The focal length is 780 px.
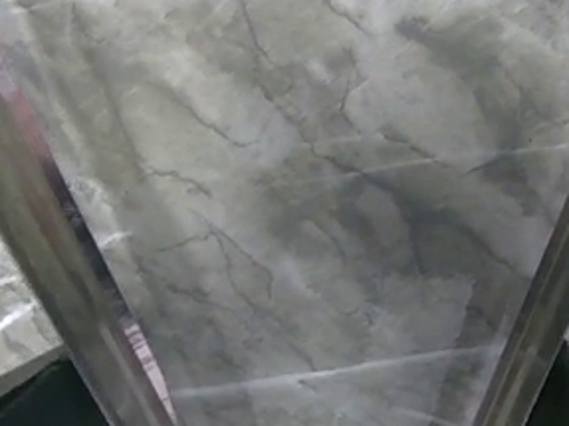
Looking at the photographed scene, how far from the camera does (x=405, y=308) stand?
0.144 meters

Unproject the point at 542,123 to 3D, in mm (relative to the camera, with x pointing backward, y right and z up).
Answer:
(-124, 42, 14)

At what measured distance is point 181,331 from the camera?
15.3cm

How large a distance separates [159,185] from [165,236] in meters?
0.010

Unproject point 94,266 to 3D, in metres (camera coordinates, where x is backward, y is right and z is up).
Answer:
(-0.147, -0.035, -0.010)

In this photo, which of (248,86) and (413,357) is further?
(413,357)

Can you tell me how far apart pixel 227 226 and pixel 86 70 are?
0.035 m

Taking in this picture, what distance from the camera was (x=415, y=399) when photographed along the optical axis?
154mm

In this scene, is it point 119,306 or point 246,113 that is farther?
point 119,306

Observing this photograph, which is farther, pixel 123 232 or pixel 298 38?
pixel 123 232

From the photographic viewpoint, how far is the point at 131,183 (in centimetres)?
13.9

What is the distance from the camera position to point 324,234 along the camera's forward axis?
0.456 ft

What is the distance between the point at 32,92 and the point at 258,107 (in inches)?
1.48

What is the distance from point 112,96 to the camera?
0.132 m

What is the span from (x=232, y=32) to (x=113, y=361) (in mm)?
67

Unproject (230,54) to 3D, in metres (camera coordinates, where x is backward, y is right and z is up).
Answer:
(-0.126, -0.008, 0.025)

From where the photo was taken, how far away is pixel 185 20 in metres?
0.124

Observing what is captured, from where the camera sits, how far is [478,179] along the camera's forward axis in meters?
0.130

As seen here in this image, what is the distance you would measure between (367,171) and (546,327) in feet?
0.147

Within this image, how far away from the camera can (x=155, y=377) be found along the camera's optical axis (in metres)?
0.160
